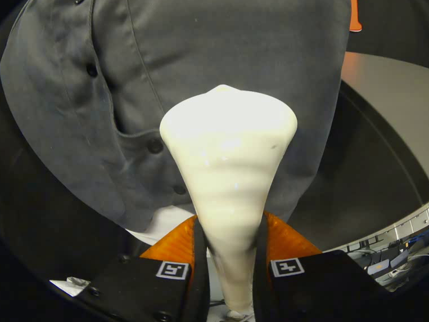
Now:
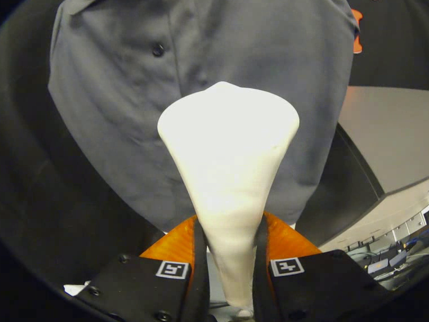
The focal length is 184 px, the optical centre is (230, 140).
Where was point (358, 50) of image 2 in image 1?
[357, 29]
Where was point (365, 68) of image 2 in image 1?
[366, 47]
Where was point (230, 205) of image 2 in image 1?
moved
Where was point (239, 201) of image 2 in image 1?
moved
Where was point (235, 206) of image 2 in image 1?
moved
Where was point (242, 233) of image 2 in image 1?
moved
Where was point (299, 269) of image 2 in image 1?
on the gripper
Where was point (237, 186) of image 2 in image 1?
moved
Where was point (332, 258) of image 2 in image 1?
on the gripper
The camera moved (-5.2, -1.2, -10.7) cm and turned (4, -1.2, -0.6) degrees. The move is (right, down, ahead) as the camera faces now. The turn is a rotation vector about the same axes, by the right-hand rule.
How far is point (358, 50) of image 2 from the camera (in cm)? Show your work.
Match in image 1: (357, 29)
Lens distortion: too large to triangulate
Depth ≈ 74.0 cm
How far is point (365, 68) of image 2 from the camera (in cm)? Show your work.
Match in image 1: (366, 47)
Lens distortion: too large to triangulate
Depth ≈ 81.0 cm
